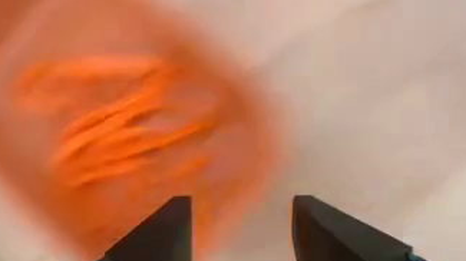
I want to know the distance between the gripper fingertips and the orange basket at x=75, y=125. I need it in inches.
5.3 inches away.
